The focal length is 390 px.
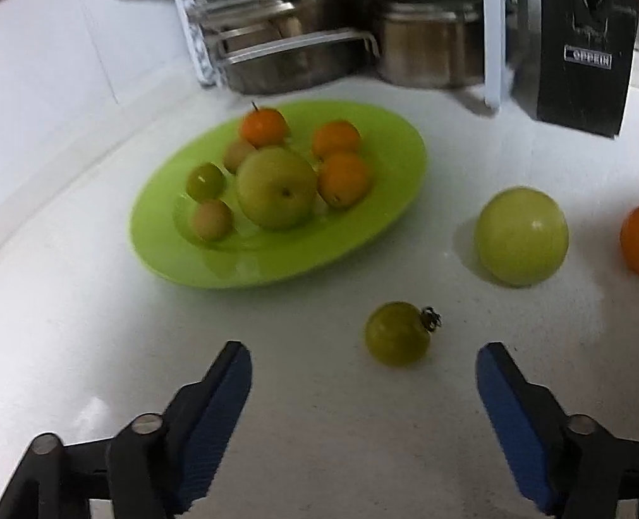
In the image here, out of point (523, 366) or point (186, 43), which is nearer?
point (523, 366)

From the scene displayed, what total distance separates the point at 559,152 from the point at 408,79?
0.600 ft

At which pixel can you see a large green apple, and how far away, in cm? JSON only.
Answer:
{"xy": [521, 236], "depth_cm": 16.1}

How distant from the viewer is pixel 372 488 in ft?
0.439

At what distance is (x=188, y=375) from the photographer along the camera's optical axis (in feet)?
0.619

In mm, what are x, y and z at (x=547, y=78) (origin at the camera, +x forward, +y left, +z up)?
(263, -190, 155)

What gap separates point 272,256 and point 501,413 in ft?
0.518

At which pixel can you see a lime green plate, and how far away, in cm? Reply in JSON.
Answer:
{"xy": [387, 170], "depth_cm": 25.5}

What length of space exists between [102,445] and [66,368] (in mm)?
180

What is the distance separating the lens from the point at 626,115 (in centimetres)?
28.2

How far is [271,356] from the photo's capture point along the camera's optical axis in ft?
0.616

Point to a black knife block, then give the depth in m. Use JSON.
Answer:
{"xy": [589, 18], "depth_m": 0.207}

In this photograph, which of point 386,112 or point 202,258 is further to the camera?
point 386,112

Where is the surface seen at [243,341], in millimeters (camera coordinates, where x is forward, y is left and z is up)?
(198, 40, -42)

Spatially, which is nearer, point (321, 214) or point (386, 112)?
point (321, 214)

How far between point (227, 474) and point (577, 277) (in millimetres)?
201

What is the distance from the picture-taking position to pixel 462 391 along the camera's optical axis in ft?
0.505

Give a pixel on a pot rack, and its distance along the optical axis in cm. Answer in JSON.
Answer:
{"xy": [342, 24], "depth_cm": 38.6}

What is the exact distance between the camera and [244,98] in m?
0.452

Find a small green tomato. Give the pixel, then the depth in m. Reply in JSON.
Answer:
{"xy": [399, 333], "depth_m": 0.157}

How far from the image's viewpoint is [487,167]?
10.18 inches

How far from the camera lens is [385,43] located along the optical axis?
35.8cm
